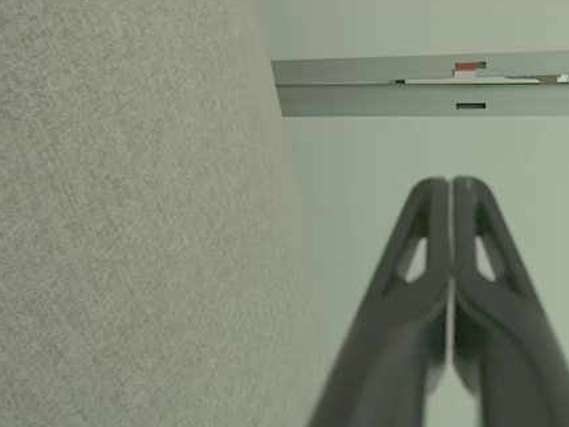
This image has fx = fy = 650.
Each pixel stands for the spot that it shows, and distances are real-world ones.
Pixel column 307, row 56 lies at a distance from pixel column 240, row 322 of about 44cm.
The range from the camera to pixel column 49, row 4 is 23cm.
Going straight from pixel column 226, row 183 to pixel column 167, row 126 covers 6cm.
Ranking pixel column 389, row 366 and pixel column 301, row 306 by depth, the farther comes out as pixel column 301, row 306.
